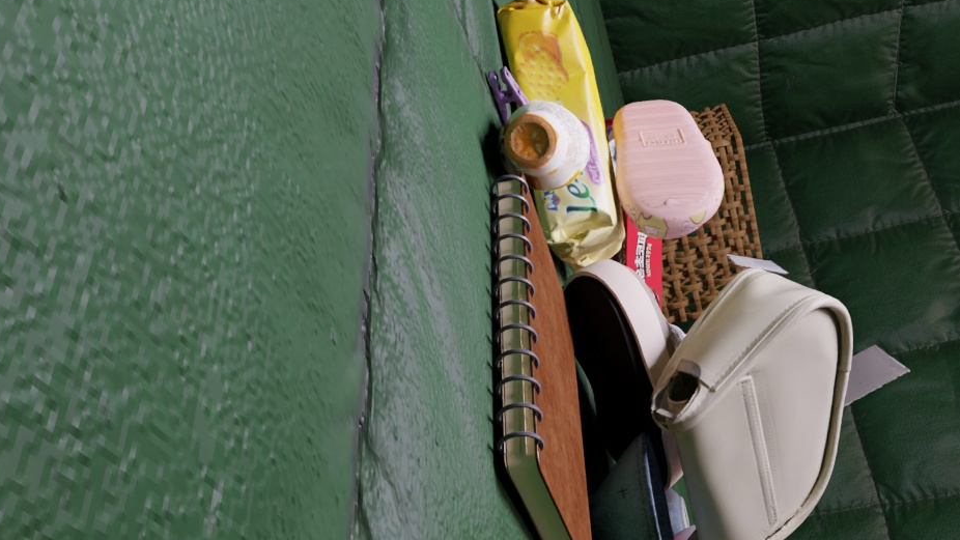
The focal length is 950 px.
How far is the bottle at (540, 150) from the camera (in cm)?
67.1
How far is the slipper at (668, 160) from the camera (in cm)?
87.0
